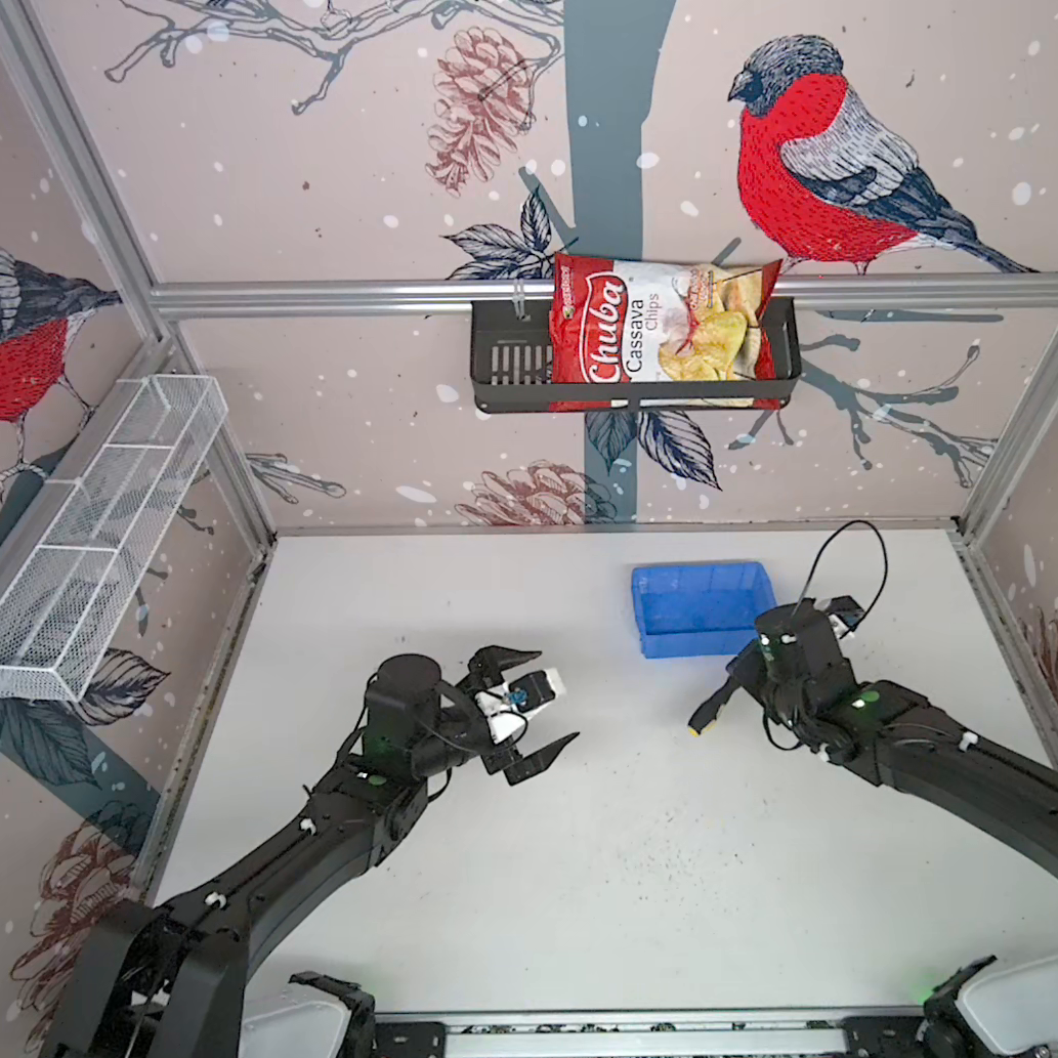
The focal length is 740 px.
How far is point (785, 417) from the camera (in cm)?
112.5
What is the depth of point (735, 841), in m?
0.900
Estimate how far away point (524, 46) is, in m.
0.779
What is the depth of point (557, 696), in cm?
69.9
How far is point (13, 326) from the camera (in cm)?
75.8
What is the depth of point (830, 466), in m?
1.197
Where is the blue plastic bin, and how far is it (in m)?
(683, 611), 1.110 m
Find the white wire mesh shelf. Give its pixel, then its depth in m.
(60, 616), 0.726 m
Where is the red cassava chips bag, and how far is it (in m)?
(617, 320), 0.891 m
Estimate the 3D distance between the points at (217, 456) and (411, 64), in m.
0.615
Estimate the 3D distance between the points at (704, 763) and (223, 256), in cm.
87.1
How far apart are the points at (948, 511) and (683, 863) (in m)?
0.781
